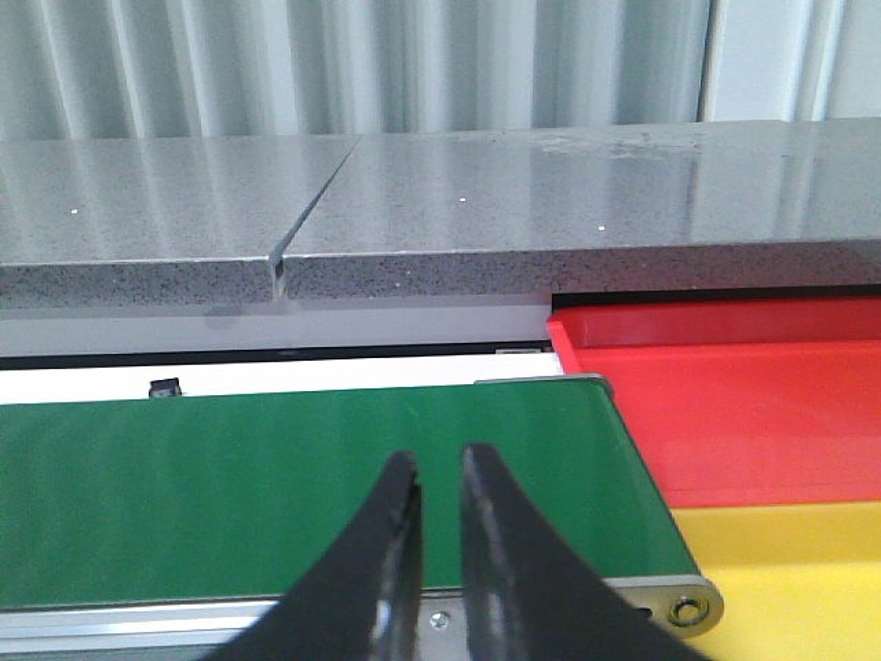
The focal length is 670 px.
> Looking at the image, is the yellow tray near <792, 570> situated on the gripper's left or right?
right
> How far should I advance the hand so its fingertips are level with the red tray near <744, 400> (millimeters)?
323 millimeters
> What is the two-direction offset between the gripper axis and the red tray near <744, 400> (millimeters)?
214 millimeters to the right, 152 millimeters down
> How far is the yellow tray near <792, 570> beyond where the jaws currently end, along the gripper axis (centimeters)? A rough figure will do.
17 centimeters
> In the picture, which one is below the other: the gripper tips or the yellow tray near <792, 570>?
the yellow tray near <792, 570>
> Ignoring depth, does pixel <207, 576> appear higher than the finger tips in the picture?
no
